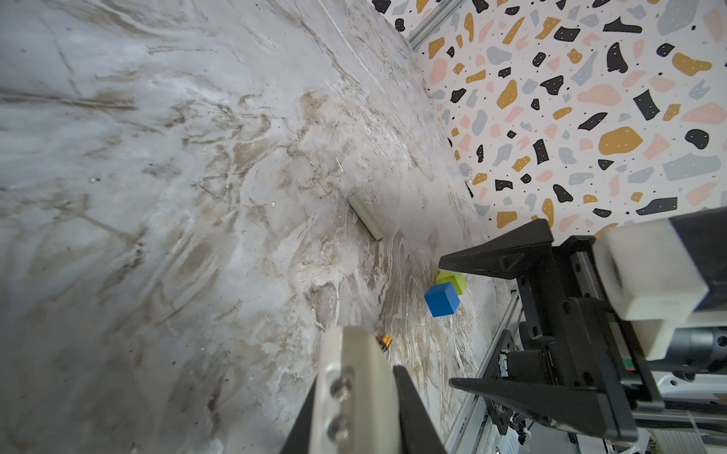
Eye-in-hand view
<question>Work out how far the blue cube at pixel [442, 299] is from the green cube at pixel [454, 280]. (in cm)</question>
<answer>4.5 centimeters</answer>
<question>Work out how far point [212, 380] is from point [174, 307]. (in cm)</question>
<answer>4.4 centimeters</answer>
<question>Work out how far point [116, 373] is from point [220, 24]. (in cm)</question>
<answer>26.7 centimeters</answer>
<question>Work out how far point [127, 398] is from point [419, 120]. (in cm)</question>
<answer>58.7 centimeters</answer>
